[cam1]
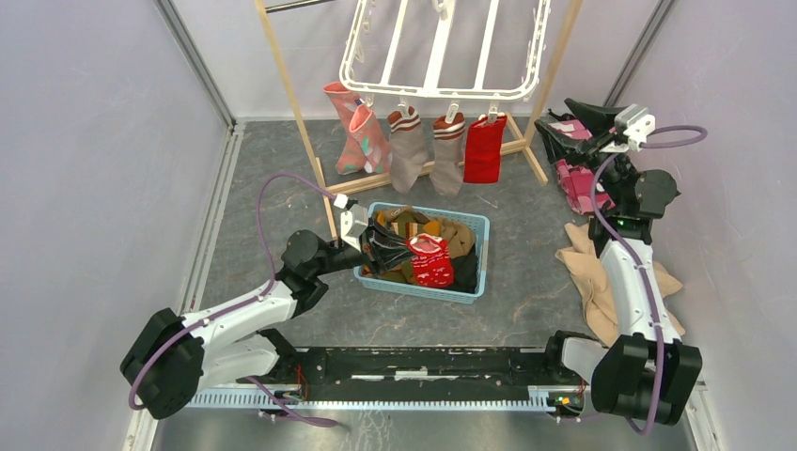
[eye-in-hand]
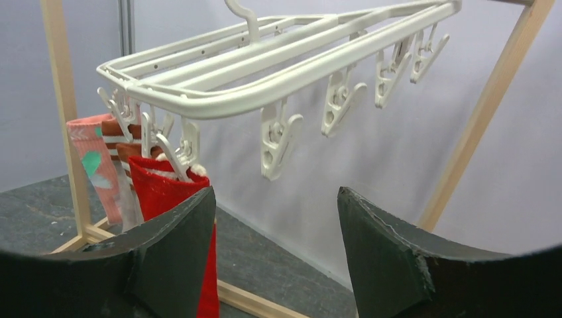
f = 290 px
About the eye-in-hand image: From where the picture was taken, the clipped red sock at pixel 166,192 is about 0.22 metres away.
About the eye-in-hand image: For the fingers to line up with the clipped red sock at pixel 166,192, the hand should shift 0.09 metres left.
